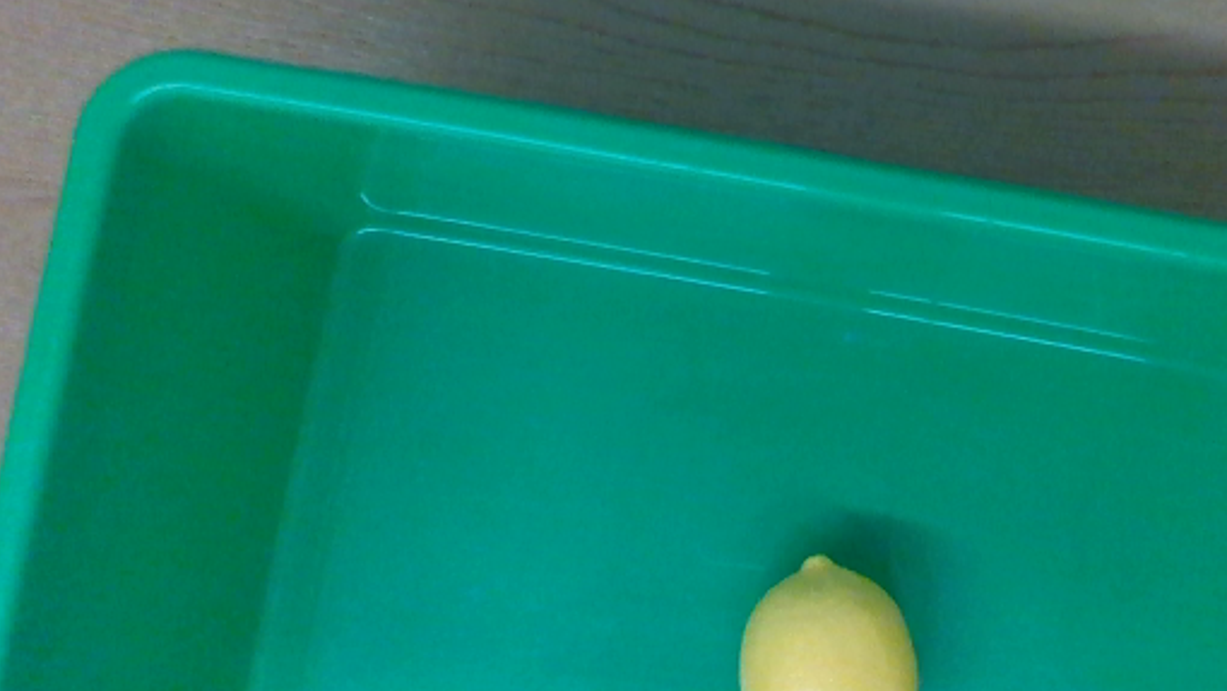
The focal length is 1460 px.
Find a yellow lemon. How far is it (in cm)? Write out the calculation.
Pixel: (826, 656)
Endpoints: (742, 660), (915, 660)
Span in pixels = 915 - 742 = 173 px
Real span: about 5.1 cm
Distance from the camera = focal length * real span / span in pixels = 1460 * 5.1 / 173 = 43.0 cm
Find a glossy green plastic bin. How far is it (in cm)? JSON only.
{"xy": [441, 410], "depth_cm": 48.1}
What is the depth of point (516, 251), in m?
0.48
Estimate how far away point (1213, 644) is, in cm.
47.4
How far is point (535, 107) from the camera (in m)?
0.36
